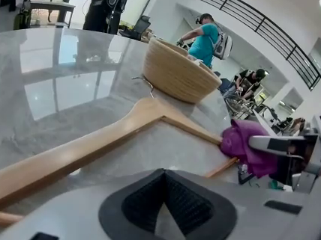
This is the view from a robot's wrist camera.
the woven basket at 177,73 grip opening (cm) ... 10
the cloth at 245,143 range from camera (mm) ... 194
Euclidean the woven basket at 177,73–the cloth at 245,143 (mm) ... 200
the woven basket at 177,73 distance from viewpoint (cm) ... 23
